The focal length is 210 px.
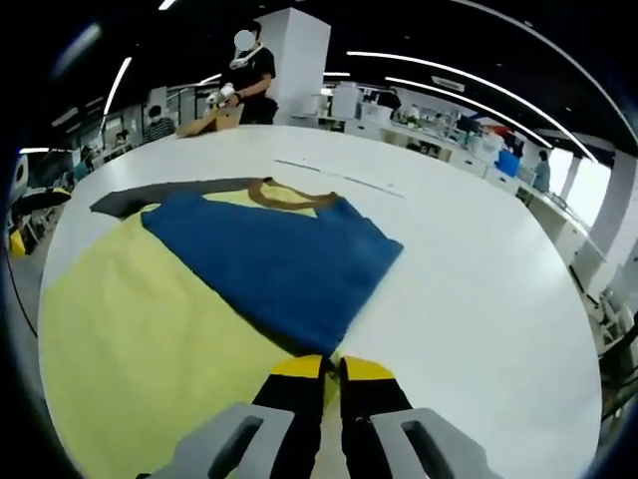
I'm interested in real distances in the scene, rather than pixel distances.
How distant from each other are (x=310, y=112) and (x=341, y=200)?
253.4cm

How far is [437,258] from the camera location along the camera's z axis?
21.1cm

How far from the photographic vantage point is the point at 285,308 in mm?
139

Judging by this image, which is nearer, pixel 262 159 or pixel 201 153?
pixel 262 159

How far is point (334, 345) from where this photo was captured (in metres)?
0.122

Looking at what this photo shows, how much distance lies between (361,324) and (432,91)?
6.943m

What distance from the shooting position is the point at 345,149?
1.895ft

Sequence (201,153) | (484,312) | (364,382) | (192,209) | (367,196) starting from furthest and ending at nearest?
(201,153)
(367,196)
(192,209)
(484,312)
(364,382)

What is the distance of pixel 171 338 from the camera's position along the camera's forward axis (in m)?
0.109

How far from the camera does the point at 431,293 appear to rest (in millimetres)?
172

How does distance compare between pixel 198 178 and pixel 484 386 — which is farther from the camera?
pixel 198 178

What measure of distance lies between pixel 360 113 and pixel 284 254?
2475mm

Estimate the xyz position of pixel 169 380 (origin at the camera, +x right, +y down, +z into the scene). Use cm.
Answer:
(-9.9, 7.7, 8.7)

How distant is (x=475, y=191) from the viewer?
0.473 meters

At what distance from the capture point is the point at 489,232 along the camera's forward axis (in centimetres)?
29.0

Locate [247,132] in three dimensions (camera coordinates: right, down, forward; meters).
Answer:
(-0.376, -0.580, 0.798)

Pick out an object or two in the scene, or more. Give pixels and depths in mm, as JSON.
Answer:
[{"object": "blue sleeve", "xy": [269, 259], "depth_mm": 172}]

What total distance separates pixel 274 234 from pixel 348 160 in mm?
361
